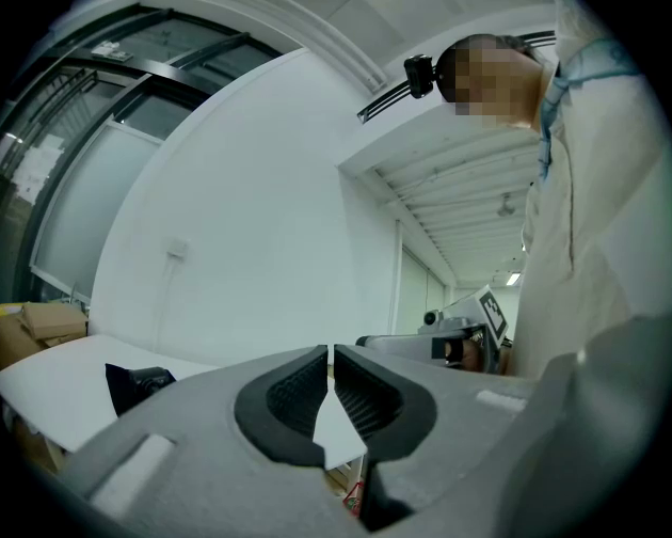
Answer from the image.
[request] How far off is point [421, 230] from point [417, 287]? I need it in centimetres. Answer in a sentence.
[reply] Taking depth into account, point [417, 287] and point [421, 230] are 105.3 cm apart.
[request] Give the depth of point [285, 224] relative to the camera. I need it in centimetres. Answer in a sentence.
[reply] From where the picture was taken, point [285, 224] is about 100.7 cm away.
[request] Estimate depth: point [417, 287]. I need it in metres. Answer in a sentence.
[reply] Point [417, 287] has a depth from the camera of 2.766 m.
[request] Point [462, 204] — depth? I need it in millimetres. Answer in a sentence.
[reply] Point [462, 204] is at a depth of 1702 mm.
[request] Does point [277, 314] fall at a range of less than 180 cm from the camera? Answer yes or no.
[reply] Yes
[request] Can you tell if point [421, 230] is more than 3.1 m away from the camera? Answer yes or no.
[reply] No
